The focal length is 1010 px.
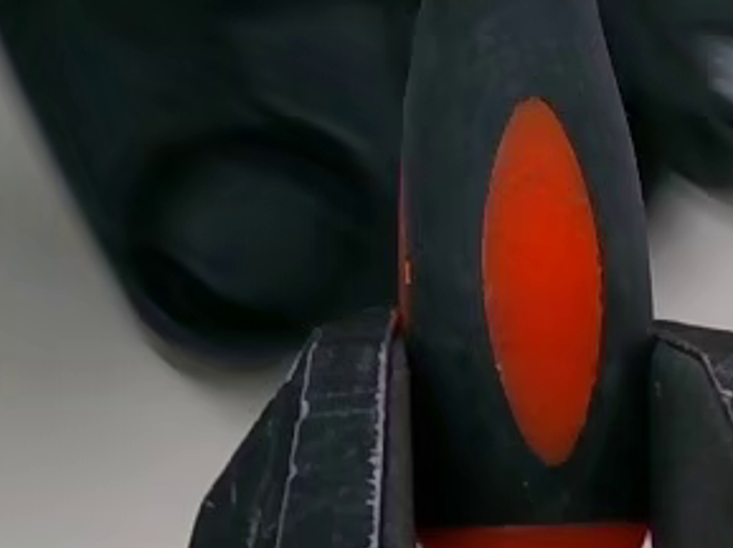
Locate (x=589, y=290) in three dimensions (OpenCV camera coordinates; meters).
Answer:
(0.021, 0.002, 0.093)

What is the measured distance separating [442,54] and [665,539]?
51mm

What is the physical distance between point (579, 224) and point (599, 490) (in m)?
0.025

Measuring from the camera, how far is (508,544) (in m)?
0.090

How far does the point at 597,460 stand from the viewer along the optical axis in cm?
9.1

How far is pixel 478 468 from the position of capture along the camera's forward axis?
91 millimetres

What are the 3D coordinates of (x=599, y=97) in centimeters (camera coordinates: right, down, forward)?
(2.4, -1.8, 10.0)

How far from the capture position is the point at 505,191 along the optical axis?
9.5 cm

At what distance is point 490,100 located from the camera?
97 mm

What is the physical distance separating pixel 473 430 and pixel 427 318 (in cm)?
1.1

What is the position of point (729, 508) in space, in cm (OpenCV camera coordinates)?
(2.7, 1.7, 7.0)

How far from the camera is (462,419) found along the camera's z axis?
9.1 cm

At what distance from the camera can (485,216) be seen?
94 mm

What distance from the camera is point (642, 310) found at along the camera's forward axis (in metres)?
0.095

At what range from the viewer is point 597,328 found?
9.3 cm
